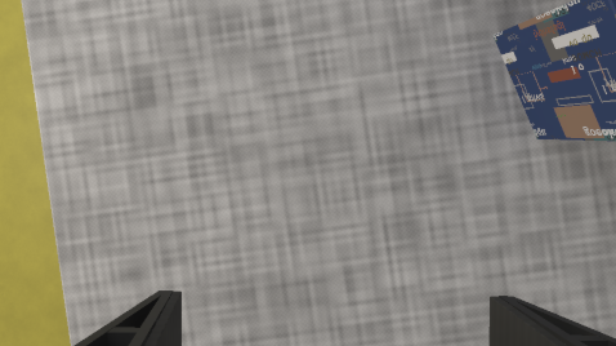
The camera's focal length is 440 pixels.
sideways offset of the box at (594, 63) from fingertips (meters): 0.141 right
the point at (527, 49) sideways distance from gripper (meters): 0.135 right
lateral correction for the point at (251, 40) (meters): 0.024 left
the point at (295, 342) distance (gripper tips) (meters): 0.198
